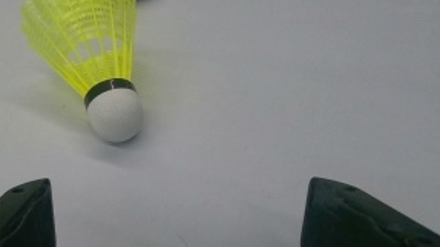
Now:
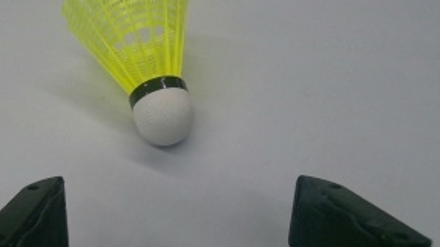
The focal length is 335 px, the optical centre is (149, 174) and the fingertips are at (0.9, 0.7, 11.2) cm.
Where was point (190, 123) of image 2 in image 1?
[141, 121]
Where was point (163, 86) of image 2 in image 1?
[112, 86]
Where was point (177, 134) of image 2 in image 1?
[129, 130]
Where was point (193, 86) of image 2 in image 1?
[144, 90]
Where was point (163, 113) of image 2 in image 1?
[114, 110]
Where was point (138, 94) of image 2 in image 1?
[91, 95]
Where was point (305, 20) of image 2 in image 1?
[244, 33]
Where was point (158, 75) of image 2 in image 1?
[108, 78]
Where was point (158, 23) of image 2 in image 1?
[106, 34]
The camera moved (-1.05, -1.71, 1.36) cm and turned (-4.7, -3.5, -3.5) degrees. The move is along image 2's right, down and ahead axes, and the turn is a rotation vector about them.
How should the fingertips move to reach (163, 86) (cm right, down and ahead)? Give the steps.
In image 1: (112, 86)
Lens distortion: small
Without the rotation = (112, 86) rotated by (4.7, 3.5, 3.5) degrees = (138, 55)
Shift in y = 55 - 86 = -31 px
Pixels from centre = 55 - 174 = -119 px
Depth = (focal length * move down - pixels from centre * move ahead) / shift = (335 * (-1.71) - (-119) * 1.36) / (-31) = (-572.85 - (-161.84)) / (-31) = -411.01 / (-31) = 13.3 cm
Right of the camera = (x - centre x) * depth / focal length = (163 - 149) * 13.3 / 335 = 0.6 cm
Down from the camera = (y - centre y) * depth / focal length = (86 - 174) * 13.3 / 335 = -3.5 cm
From the fingertips = (right, down, depth) - fingertips = (0.6, -3.5, 13.3) - (0.9, 0.7, 11.2) = (-0.3, -4.2, 2.1) cm
Between the fingers? no
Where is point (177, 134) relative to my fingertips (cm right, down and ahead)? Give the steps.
In image 1: (129, 130)
Lens distortion: small
Without the rotation = (129, 130) rotated by (4.7, 3.5, 3.5) degrees = (153, 101)
Shift in y = 101 - 134 = -33 px
Pixels from centre = 101 - 174 = -73 px
Depth = (focal length * move down - pixels from centre * move ahead) / shift = (335 * (-1.71) - (-73) * 1.36) / (-33) = (-572.85 - (-99.28)) / (-33) = -473.57 / (-33) = 14.4 cm
Right of the camera = (x - centre x) * depth / focal length = (177 - 149) * 14.4 / 335 = 1.2 cm
Down from the camera = (y - centre y) * depth / focal length = (134 - 174) * 14.4 / 335 = -1.7 cm
From the fingertips = (right, down, depth) - fingertips = (1.2, -1.7, 14.4) - (0.9, 0.7, 11.2) = (0.3, -2.4, 3.2) cm
Between the fingers? no
